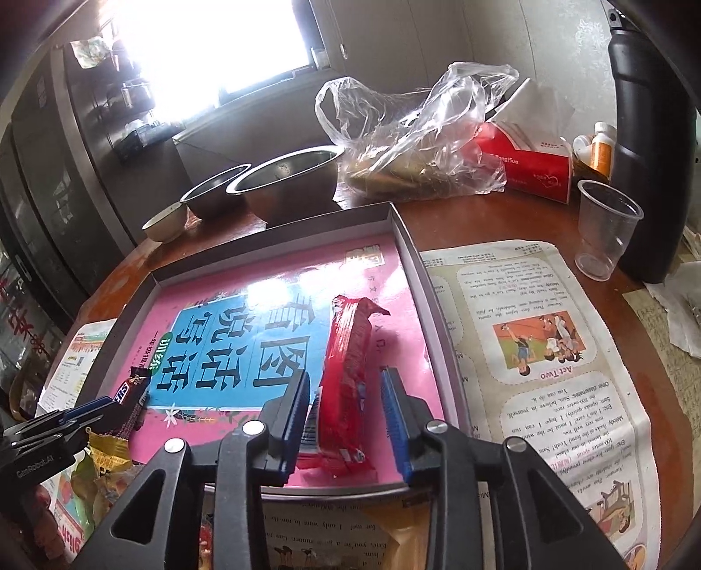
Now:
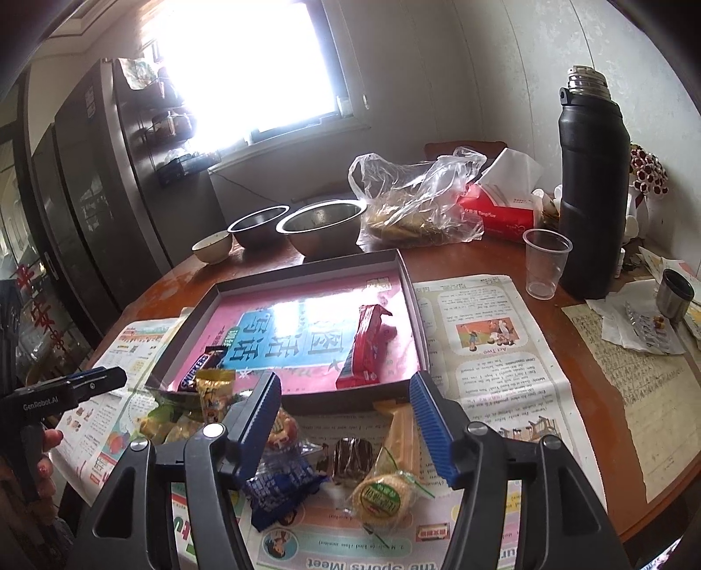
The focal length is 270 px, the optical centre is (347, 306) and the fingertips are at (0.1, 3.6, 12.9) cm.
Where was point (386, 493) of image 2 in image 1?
out of view
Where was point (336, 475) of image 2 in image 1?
out of view
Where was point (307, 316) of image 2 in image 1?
[258, 314]
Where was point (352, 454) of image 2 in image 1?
out of view
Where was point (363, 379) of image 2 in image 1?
[341, 459]
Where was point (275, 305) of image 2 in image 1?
[219, 296]
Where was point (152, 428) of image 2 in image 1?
[82, 489]
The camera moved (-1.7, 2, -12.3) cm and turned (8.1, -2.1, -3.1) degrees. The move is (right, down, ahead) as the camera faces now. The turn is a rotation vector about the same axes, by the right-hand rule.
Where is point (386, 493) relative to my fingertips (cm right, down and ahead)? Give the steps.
In image 1: out of view, so can't triangulate
Depth by eye ≈ 13.2 cm
Right of the camera ≈ 2.3 cm
Down from the camera ≈ 11.2 cm
From the fingertips = (right, down, depth) - fingertips = (2.3, 11.2, 13.2) - (0.1, 3.6, 12.9) = (2.2, 7.6, 0.3) cm
Between the fingers? no
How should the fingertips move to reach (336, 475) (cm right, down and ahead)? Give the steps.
In image 1: out of view, so can't triangulate
Depth by eye ≈ 15.9 cm
Right of the camera ≈ -0.8 cm
Down from the camera ≈ 11.6 cm
From the fingertips = (right, down, depth) - fingertips = (-0.8, 11.6, 15.9) - (0.1, 3.6, 12.9) = (-0.9, 8.0, 3.0) cm
Between the fingers? no
